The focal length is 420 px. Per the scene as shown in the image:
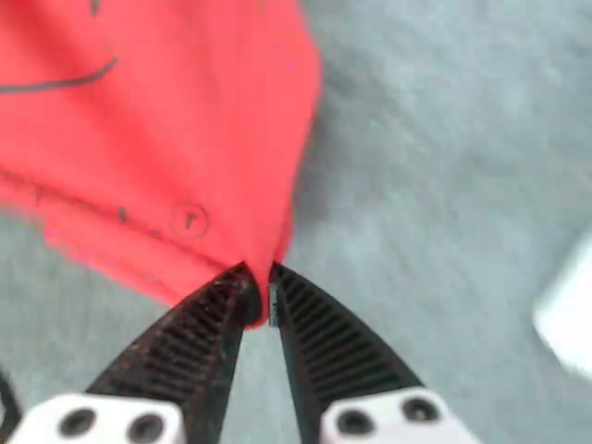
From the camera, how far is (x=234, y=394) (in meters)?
0.25

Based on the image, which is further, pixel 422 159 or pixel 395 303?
pixel 395 303

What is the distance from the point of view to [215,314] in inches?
4.16

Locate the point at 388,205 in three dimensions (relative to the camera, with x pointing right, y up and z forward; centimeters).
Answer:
(4.4, 0.5, 18.9)

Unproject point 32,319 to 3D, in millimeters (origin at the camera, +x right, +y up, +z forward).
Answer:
(-138, -55, 226)

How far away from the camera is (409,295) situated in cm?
21.0

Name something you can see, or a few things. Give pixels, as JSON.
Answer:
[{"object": "red shirt", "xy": [167, 139]}]

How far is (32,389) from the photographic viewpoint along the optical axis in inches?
9.82

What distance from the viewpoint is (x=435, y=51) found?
0.16 m

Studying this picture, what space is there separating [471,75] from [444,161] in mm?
35

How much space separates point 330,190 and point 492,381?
0.15 m

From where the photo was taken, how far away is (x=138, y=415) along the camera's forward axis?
0.07 m

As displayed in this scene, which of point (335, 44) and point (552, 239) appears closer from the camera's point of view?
point (335, 44)

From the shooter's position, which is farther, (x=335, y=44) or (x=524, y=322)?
(x=524, y=322)

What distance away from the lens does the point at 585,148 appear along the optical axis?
0.17 metres

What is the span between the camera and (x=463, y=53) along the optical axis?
0.16m

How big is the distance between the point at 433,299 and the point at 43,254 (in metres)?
0.19

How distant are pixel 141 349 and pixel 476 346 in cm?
19.0
